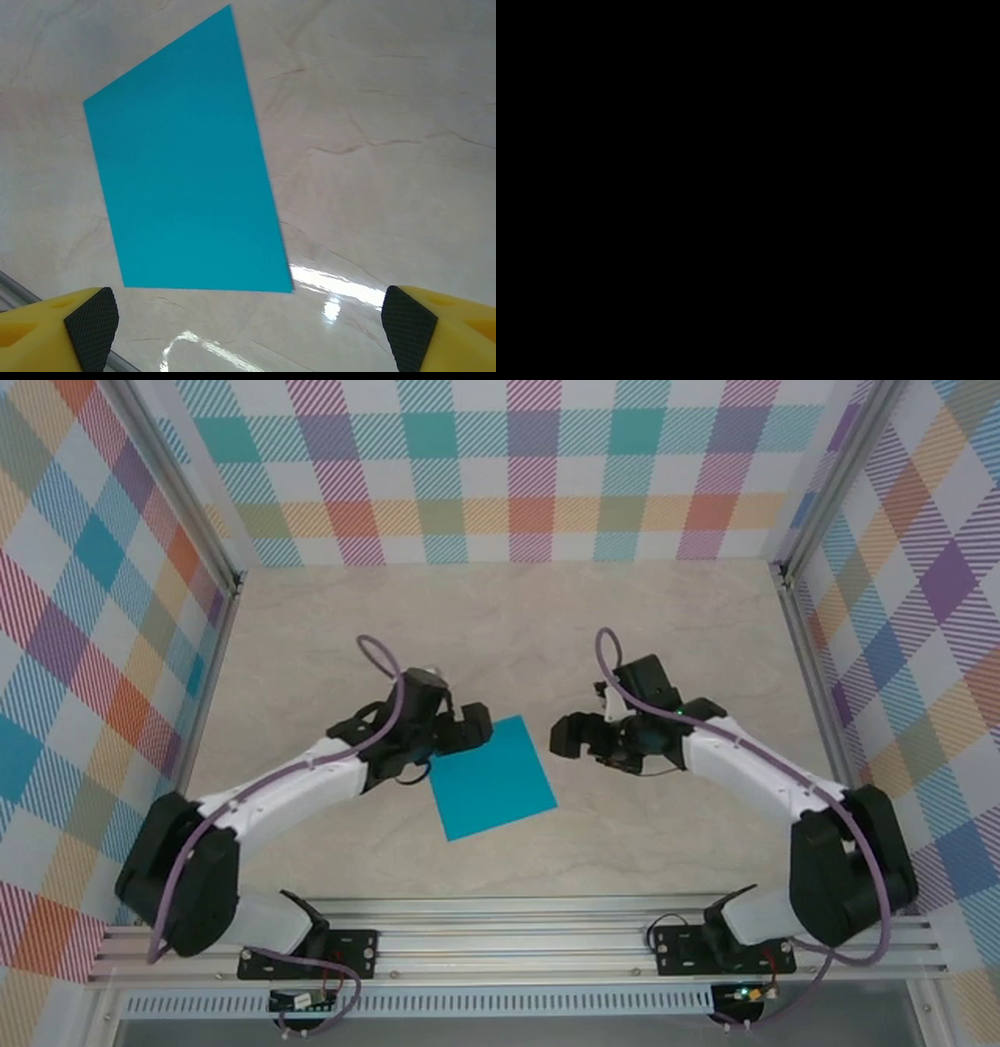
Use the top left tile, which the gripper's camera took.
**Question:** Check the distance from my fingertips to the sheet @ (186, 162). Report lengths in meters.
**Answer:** approx. 0.16 m

